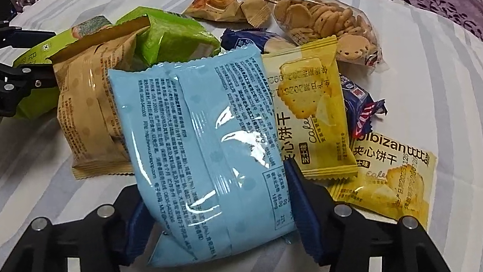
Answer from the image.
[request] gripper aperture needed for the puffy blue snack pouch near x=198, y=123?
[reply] 5.9 cm.
